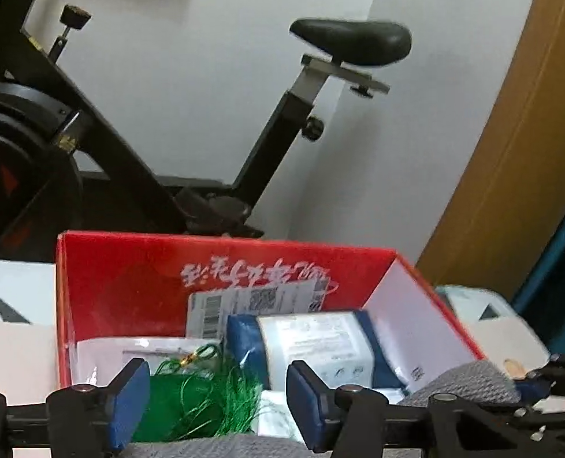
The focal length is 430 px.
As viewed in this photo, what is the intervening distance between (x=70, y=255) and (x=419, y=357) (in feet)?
0.978

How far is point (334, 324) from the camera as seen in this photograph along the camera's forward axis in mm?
346

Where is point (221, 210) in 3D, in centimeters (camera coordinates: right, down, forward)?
(-10.5, -3.3, 74.3)

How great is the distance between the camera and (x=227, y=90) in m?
1.062

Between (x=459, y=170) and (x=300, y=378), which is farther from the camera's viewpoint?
(x=459, y=170)

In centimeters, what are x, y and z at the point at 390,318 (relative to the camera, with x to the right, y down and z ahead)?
(10.5, 8.3, 39.7)

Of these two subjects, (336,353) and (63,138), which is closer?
(336,353)

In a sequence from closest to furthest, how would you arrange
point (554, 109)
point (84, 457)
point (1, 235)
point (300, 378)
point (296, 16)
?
point (84, 457) < point (300, 378) < point (554, 109) < point (1, 235) < point (296, 16)

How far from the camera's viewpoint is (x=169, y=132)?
107.0 cm

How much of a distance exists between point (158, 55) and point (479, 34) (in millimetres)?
722

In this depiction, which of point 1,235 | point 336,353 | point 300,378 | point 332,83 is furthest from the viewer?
point 332,83

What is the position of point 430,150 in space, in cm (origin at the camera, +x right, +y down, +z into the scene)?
(30.4, -16.1, 83.9)

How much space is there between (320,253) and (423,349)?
0.416 ft

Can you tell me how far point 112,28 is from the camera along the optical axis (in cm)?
88.4

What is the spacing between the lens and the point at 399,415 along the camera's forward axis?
0.093 m

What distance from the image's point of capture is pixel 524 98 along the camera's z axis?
615mm

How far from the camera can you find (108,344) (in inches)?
12.15

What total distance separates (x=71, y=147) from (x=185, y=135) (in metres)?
0.400

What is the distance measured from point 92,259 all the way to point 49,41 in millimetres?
843

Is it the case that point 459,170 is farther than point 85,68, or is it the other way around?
point 85,68

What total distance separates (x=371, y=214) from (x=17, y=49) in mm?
828

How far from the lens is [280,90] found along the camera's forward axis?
1.105 metres

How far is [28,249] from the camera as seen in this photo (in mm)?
792
